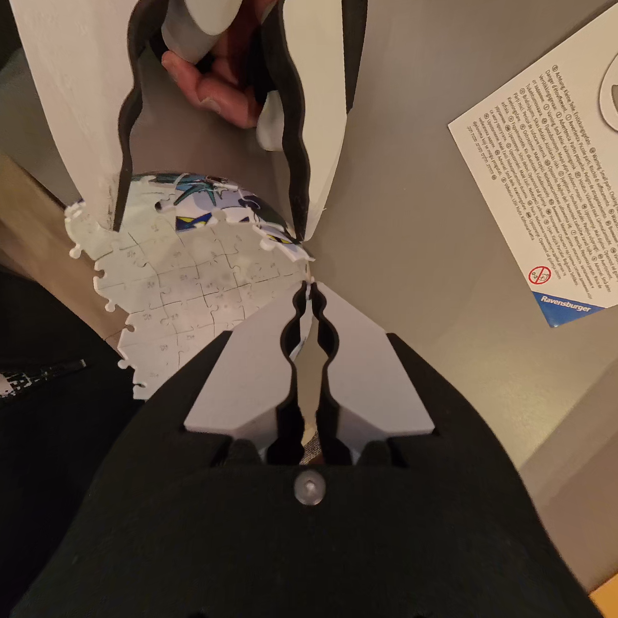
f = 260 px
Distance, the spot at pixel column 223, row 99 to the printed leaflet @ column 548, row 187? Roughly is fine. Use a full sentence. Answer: As the crow flies, the spot at pixel column 223, row 99 to the printed leaflet @ column 548, row 187 is 195 mm.
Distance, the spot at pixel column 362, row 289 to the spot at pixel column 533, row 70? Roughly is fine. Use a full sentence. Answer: As the crow flies, the spot at pixel column 362, row 289 to the spot at pixel column 533, row 70 is 152 mm.
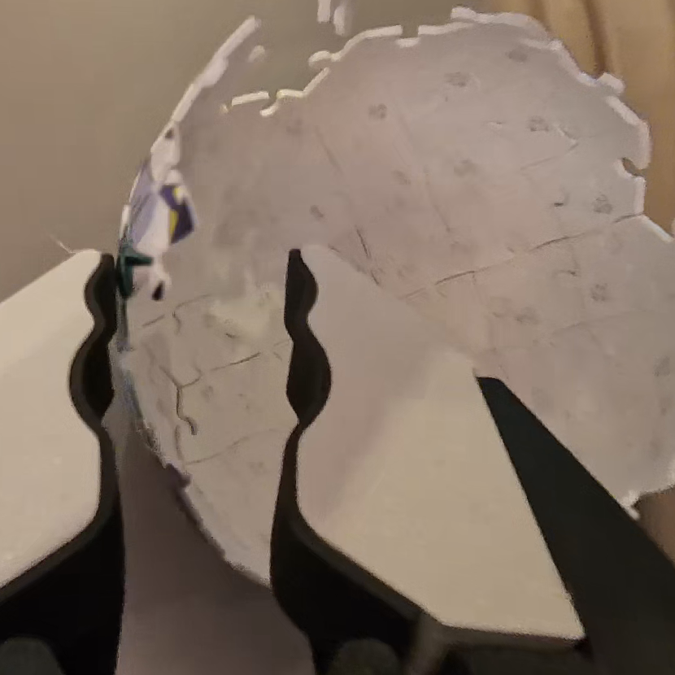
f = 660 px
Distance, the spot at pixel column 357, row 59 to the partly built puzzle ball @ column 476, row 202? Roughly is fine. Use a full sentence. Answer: As the crow flies, the spot at pixel column 357, row 59 to the partly built puzzle ball @ column 476, row 202 is 49 mm.
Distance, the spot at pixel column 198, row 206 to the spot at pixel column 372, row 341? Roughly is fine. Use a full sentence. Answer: As the crow flies, the spot at pixel column 198, row 206 to the spot at pixel column 372, row 341 is 66 mm.
